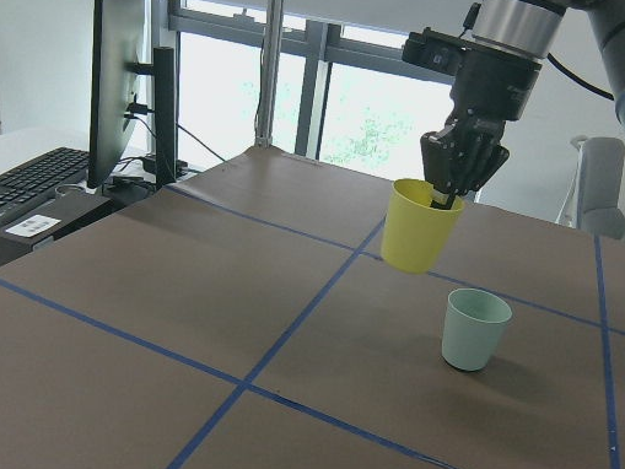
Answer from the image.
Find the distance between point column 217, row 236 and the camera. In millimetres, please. 950 mm
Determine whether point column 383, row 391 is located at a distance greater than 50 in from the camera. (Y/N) N
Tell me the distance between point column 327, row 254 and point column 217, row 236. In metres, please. 0.185 m
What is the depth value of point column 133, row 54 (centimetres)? 107.9 cm
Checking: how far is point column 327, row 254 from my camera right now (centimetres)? 94.5 cm
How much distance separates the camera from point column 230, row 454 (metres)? 0.542 m
